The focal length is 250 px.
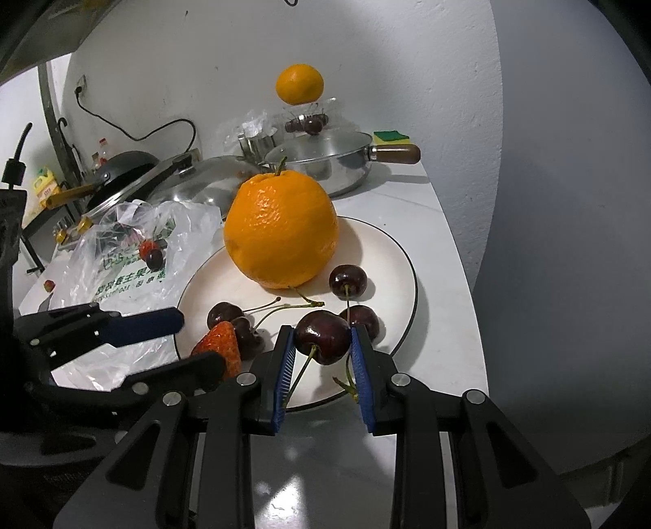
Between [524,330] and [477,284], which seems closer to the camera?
[524,330]

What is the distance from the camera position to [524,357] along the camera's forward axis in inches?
11.02

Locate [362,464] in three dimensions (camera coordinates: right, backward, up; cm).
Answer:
(2.3, -10.5, -10.9)

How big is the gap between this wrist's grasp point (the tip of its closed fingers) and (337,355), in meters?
0.02

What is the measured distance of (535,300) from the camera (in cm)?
26.5

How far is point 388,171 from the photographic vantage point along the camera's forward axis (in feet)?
1.27

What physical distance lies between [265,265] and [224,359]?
2.77 inches

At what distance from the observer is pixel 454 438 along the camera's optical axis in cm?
6.0

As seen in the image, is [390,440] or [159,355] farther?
[159,355]

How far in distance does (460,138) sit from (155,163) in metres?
0.85

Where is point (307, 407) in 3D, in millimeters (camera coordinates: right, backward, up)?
(-7, -109, -68)

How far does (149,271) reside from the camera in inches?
11.66

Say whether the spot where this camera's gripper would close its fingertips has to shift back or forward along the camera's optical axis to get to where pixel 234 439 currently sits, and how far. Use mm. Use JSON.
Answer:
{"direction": "back", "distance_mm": 77}

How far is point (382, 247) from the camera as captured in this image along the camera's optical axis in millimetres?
201

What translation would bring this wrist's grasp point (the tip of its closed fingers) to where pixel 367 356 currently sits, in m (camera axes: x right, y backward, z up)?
(0.017, 0.035, 0.001)

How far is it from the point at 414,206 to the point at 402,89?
0.38 m

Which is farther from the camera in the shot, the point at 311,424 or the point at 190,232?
the point at 190,232

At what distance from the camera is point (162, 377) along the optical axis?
8.6 centimetres

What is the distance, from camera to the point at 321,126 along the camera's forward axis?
32.2 centimetres

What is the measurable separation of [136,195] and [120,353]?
15.89 inches

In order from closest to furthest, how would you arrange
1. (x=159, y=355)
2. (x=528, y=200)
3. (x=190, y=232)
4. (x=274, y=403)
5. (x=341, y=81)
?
(x=274, y=403) < (x=159, y=355) < (x=190, y=232) < (x=528, y=200) < (x=341, y=81)

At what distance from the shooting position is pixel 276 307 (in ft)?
0.65

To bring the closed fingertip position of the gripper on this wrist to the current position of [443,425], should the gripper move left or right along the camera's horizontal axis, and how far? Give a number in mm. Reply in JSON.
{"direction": "right", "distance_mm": 39}

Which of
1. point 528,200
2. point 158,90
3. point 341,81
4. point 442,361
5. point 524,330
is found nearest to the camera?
point 442,361

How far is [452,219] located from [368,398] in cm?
70.2

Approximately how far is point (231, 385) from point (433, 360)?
0.423 ft

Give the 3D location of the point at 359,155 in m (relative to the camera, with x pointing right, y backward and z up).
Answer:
(0.048, -0.302, 0.145)
